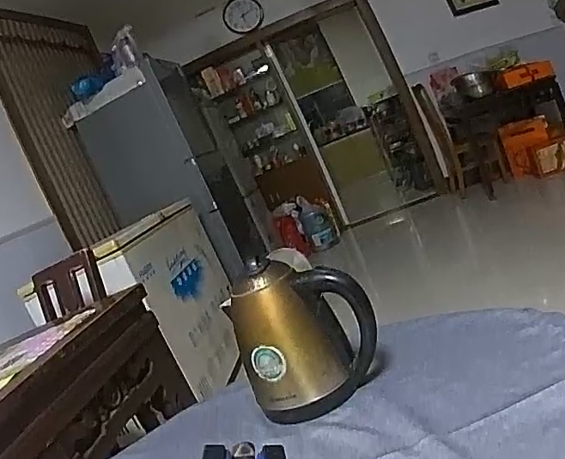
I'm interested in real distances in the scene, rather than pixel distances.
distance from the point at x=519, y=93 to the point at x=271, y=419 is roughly 390 centimeters
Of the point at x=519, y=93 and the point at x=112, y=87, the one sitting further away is the point at x=519, y=93.
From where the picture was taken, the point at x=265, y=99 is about 502 centimeters away.
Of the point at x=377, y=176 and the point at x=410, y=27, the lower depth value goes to the point at x=410, y=27.
